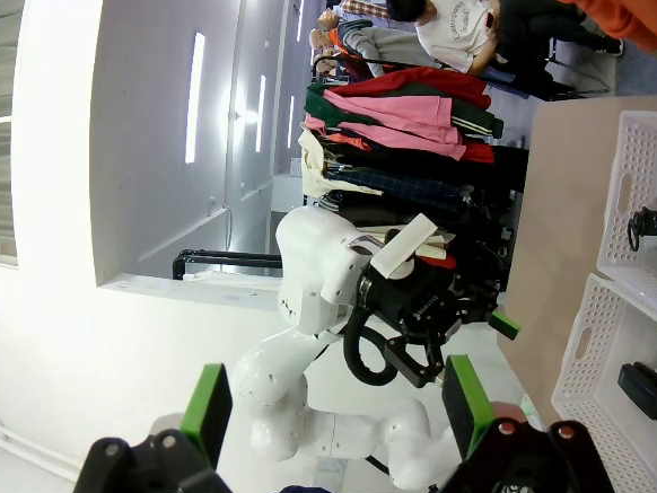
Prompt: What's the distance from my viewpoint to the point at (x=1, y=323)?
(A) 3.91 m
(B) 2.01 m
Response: B

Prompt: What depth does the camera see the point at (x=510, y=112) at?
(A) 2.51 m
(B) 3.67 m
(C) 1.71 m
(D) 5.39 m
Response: A

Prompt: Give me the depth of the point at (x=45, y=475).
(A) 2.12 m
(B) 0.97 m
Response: A

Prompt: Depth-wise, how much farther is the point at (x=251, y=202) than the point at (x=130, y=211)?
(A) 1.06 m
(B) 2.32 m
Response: B

